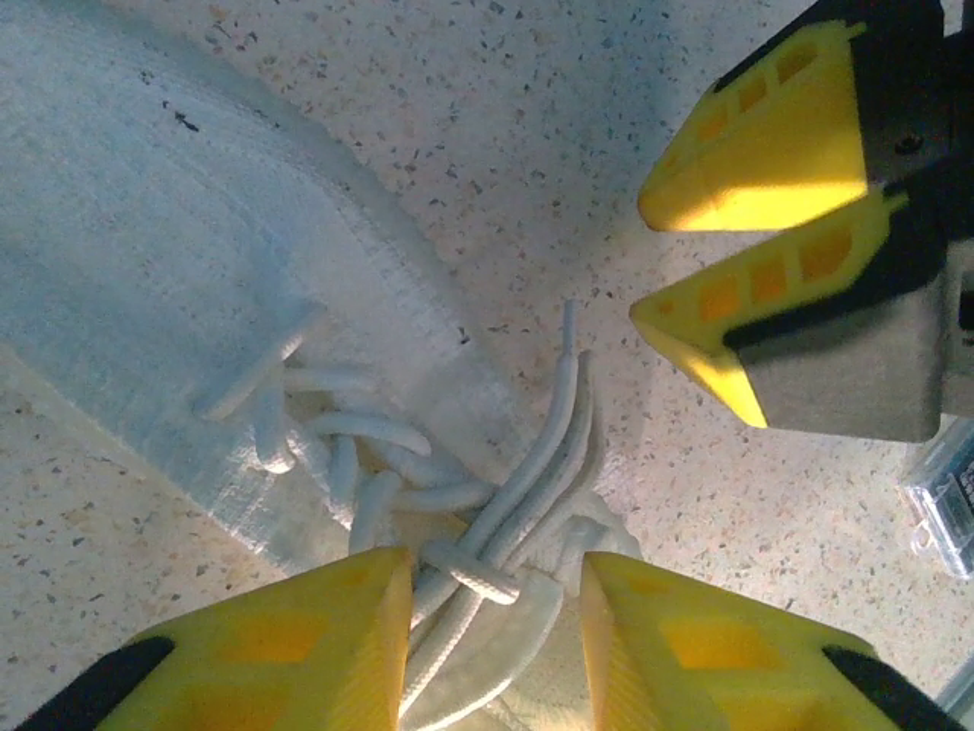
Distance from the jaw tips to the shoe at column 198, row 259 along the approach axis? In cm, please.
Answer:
5.9 cm
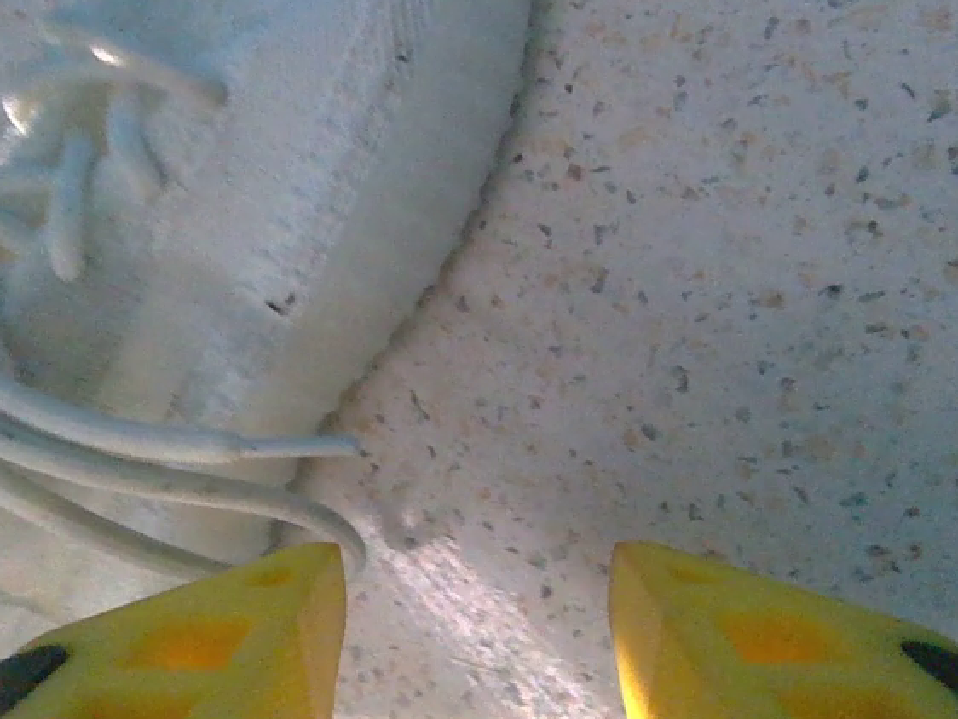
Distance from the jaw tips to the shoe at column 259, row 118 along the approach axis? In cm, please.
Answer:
4.8 cm
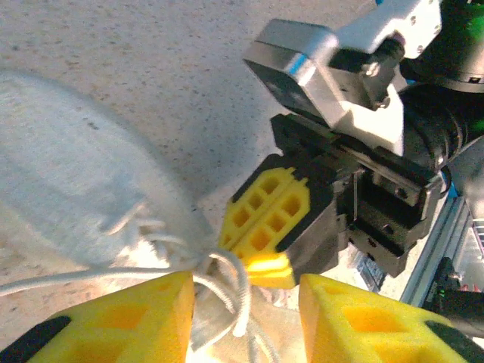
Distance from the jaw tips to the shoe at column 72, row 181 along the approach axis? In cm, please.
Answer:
7.1 cm
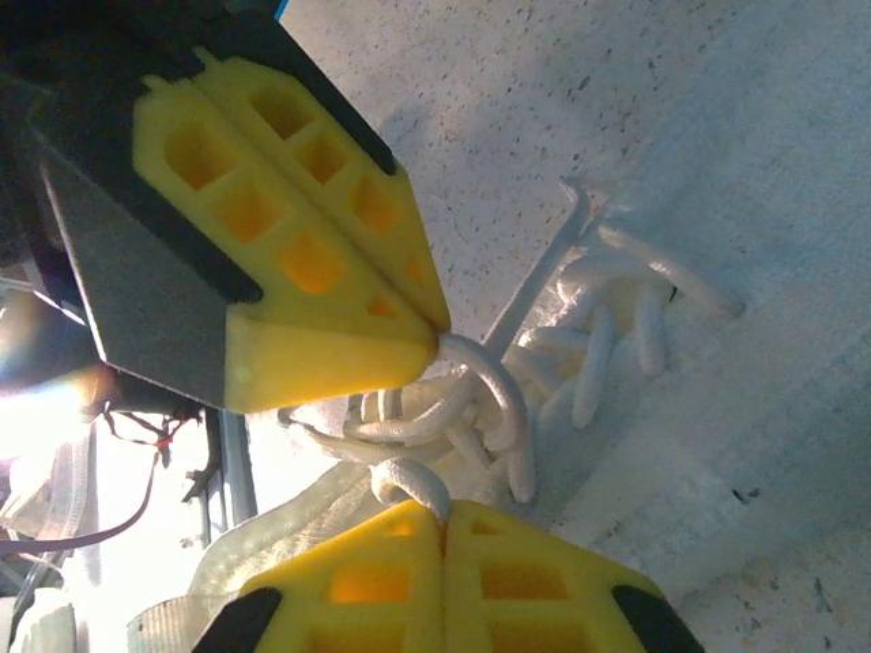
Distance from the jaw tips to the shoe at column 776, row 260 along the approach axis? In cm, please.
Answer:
3.6 cm
